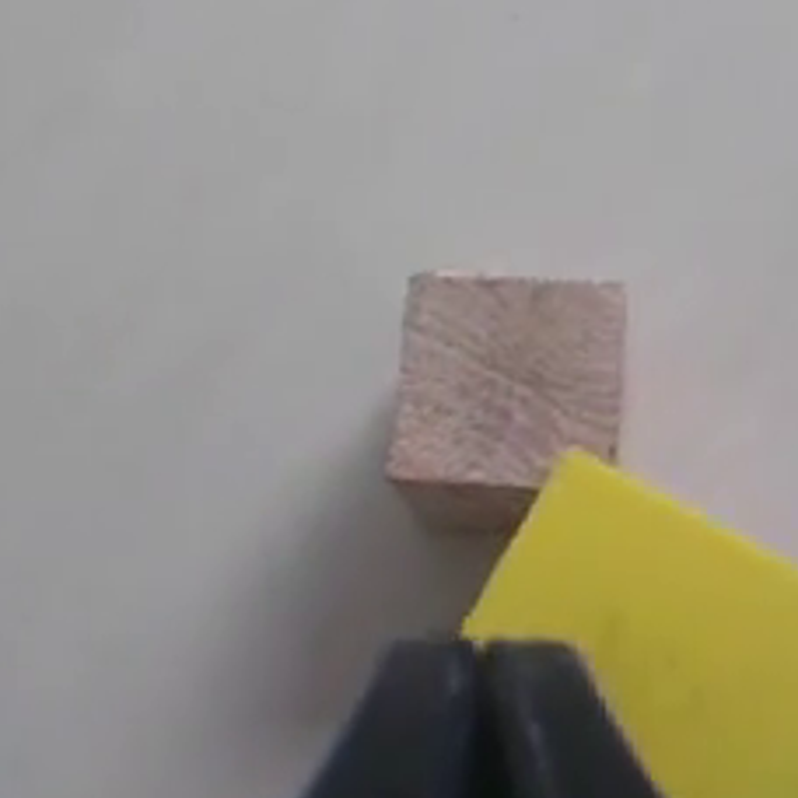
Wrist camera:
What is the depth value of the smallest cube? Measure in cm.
37.4 cm
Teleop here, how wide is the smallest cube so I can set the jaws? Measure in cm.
4.9 cm
